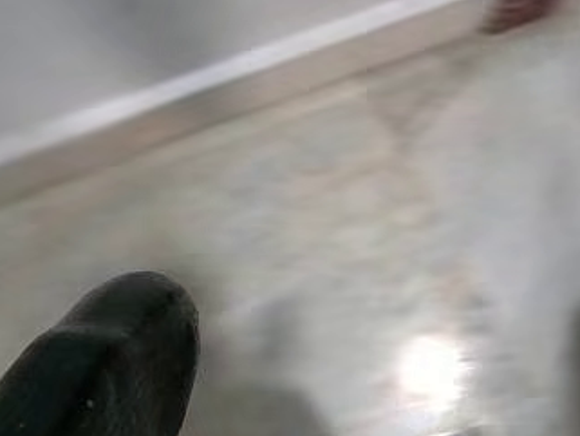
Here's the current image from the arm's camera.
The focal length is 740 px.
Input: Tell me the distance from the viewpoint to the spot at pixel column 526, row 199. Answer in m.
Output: 0.656 meters or so.
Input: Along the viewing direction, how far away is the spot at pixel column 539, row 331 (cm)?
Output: That's 63.7 centimeters.
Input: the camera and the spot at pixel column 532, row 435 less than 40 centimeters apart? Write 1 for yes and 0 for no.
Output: 0
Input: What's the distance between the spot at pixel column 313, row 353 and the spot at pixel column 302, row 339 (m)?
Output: Around 0.016 meters.
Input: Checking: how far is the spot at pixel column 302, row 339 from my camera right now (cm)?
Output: Roughly 65.5 centimeters.
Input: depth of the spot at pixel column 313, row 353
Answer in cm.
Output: It's roughly 65.2 centimeters from the lens.
